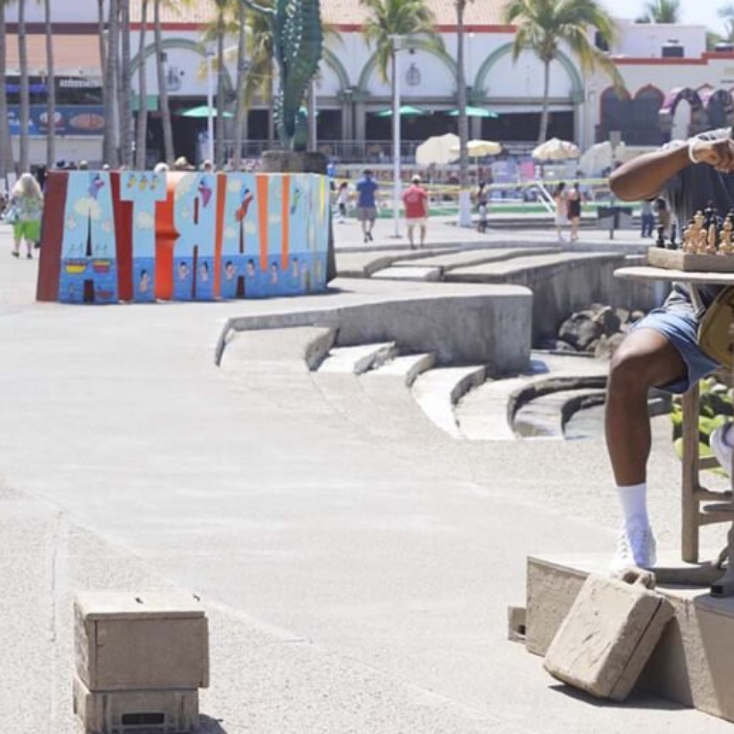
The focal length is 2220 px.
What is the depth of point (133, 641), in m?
6.05
